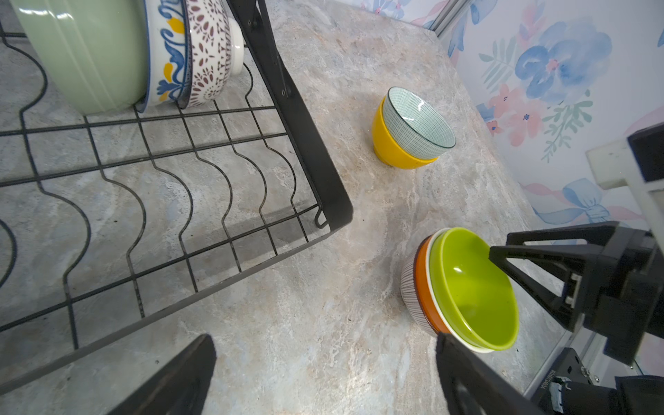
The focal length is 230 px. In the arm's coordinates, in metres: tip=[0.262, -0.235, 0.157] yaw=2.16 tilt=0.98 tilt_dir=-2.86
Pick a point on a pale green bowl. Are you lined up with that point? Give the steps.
Pale green bowl: pixel (86, 36)
Where the gripper would land, going straight down: (264, 334)
Gap right in the image: about -0.142 m
Gap up in the image: about 0.154 m
Image right, in the arm's axes = (cos(yaw), sin(yaw)) = (cos(2.16), sin(2.16)) = (-0.556, 0.831)
Image up, in the arm's axes = (-sin(yaw), cos(yaw)) = (-0.831, -0.556)
Move = gap right * image right + gap up * image up = -0.142 * (-0.556, 0.831) + 0.154 * (-0.831, -0.556) = (-0.049, -0.204) m
New position = tip + move = (0.262, -0.235) + (-0.049, -0.204) = (0.213, -0.439) m
Length of the move = sqrt((-0.049)^2 + (-0.204)^2) = 0.210 m
Lined up (within 0.02 m)? 0.210 >= 0.02, so no
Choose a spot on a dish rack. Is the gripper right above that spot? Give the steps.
Dish rack: pixel (111, 183)
Where the gripper would land, going straight down: (264, 334)
Gap right in the image: about -0.142 m
Gap up in the image: about 0.109 m
Image right, in the arm's axes = (cos(yaw), sin(yaw)) = (cos(2.16), sin(2.16)) = (-0.556, 0.831)
Image up, in the arm's axes = (-sin(yaw), cos(yaw)) = (-0.831, -0.556)
Move = gap right * image right + gap up * image up = -0.142 * (-0.556, 0.831) + 0.109 * (-0.831, -0.556) = (-0.012, -0.179) m
New position = tip + move = (0.262, -0.235) + (-0.012, -0.179) = (0.250, -0.414) m
Length of the move = sqrt((-0.012)^2 + (-0.179)^2) = 0.179 m
Lined up (within 0.02 m)? 0.179 >= 0.02, so no
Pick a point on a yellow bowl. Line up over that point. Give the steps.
Yellow bowl: pixel (390, 153)
Where the gripper would land, going straight down: (264, 334)
Gap right in the image: about 0.136 m
Gap up in the image: about 0.201 m
Image right, in the arm's axes = (cos(yaw), sin(yaw)) = (cos(2.16), sin(2.16)) = (-0.556, 0.831)
Image up, in the arm's axes = (-sin(yaw), cos(yaw)) = (-0.831, -0.556)
Move = gap right * image right + gap up * image up = 0.136 * (-0.556, 0.831) + 0.201 * (-0.831, -0.556) = (-0.243, 0.001) m
New position = tip + move = (0.262, -0.235) + (-0.243, 0.001) = (0.019, -0.234) m
Length of the move = sqrt((-0.243)^2 + 0.001^2) = 0.243 m
Lined up before the move (within 0.02 m)? 0.243 >= 0.02, so no
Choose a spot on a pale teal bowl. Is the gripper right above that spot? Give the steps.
Pale teal bowl: pixel (423, 143)
Where the gripper would land, going straight down: (264, 334)
Gap right in the image: about 0.146 m
Gap up in the image: about 0.188 m
Image right, in the arm's axes = (cos(yaw), sin(yaw)) = (cos(2.16), sin(2.16)) = (-0.556, 0.831)
Image up, in the arm's axes = (-sin(yaw), cos(yaw)) = (-0.831, -0.556)
Move = gap right * image right + gap up * image up = 0.146 * (-0.556, 0.831) + 0.188 * (-0.831, -0.556) = (-0.237, 0.017) m
New position = tip + move = (0.262, -0.235) + (-0.237, 0.017) = (0.025, -0.218) m
Length of the move = sqrt((-0.237)^2 + 0.017^2) = 0.238 m
Lined up (within 0.02 m)? 0.238 >= 0.02, so no
